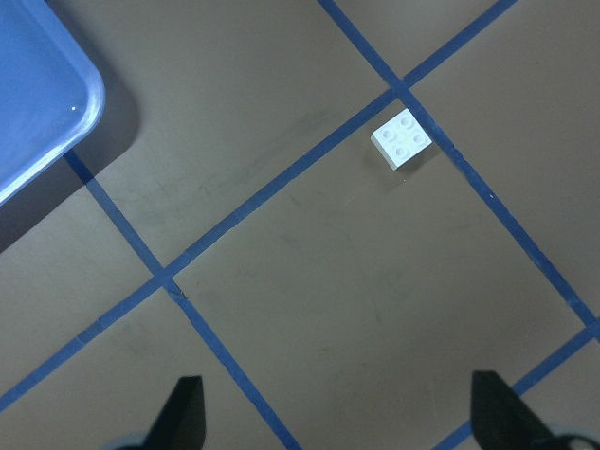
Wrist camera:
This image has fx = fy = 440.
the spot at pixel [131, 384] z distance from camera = 35 cm.
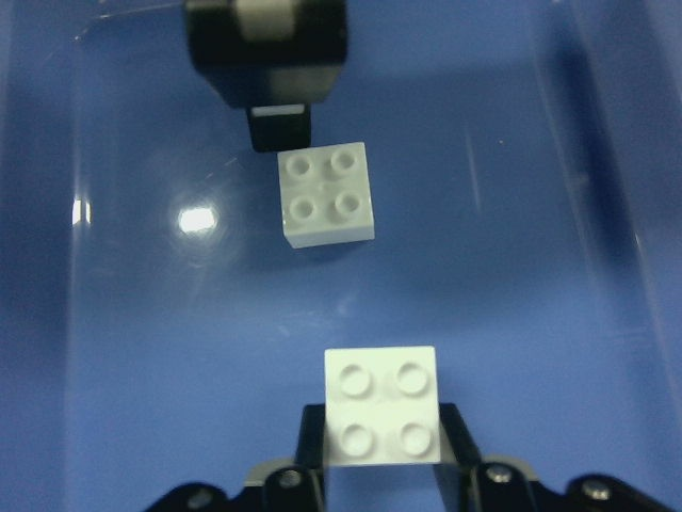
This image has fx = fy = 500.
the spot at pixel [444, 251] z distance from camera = 19 cm.
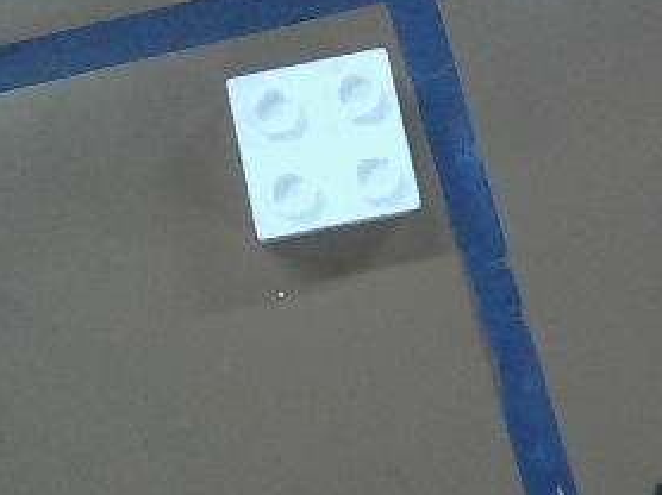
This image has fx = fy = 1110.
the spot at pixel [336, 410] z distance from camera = 23 cm.
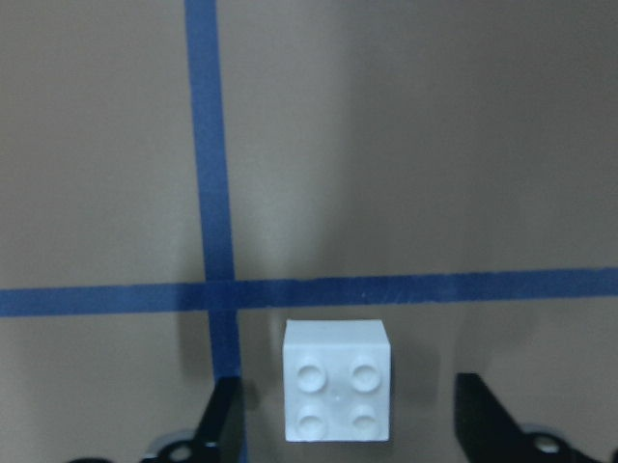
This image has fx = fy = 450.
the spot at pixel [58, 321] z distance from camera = 16 cm.
